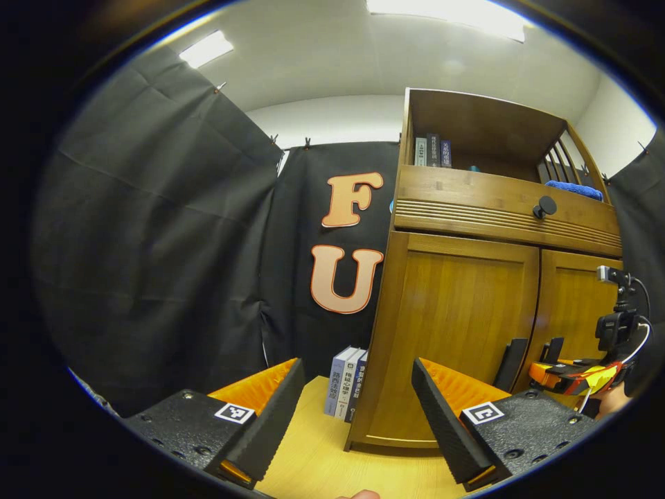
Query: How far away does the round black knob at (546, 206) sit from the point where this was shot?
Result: Estimated at 23.8 centimeters.
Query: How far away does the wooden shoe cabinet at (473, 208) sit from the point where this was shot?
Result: Estimated at 32.7 centimeters.
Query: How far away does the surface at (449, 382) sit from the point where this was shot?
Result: Estimated at 9.4 centimeters.
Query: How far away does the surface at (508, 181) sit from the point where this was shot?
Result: Estimated at 31.3 centimeters.
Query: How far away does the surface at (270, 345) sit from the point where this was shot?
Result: Estimated at 97.5 centimeters.
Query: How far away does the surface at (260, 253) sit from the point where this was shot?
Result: Estimated at 104.6 centimeters.
